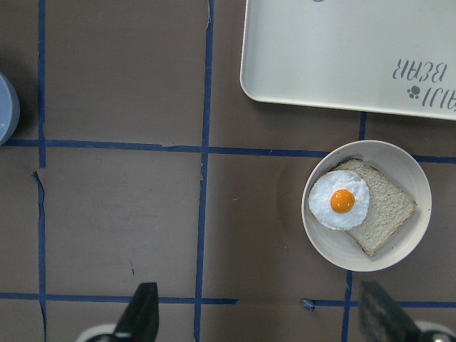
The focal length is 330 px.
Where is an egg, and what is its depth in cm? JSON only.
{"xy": [339, 194], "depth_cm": 48.5}
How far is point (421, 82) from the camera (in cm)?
50.5
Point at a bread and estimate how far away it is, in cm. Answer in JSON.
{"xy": [392, 206], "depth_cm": 50.2}
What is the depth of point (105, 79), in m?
0.486
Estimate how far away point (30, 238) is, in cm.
50.3
